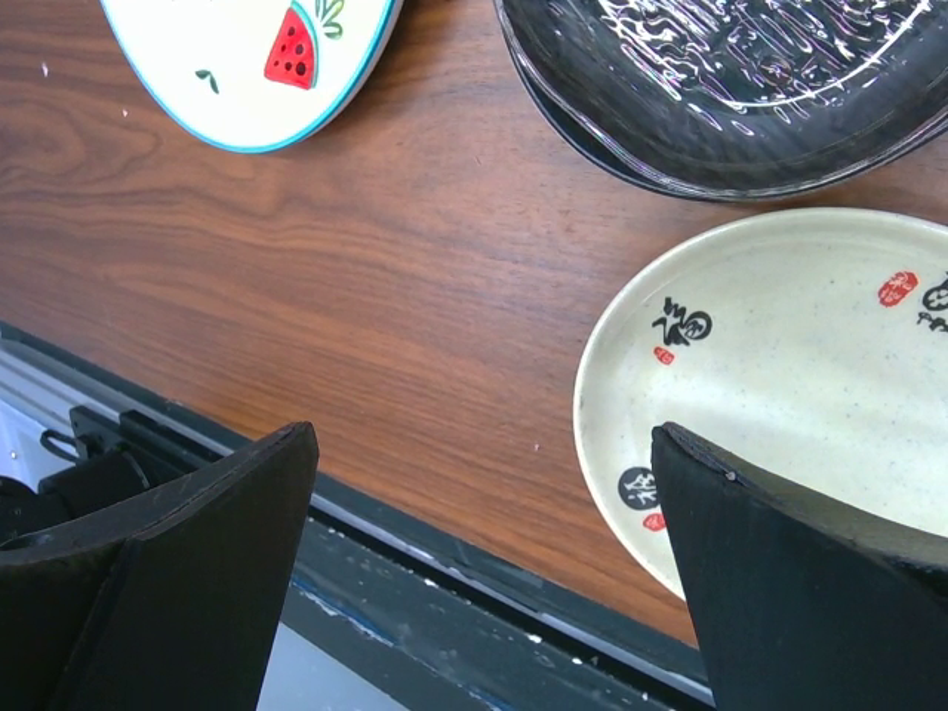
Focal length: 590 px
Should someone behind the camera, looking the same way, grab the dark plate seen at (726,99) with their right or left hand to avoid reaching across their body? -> right
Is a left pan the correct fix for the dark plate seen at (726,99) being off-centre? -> no
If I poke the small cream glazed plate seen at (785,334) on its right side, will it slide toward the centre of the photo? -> yes
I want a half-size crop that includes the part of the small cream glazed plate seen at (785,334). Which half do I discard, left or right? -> left
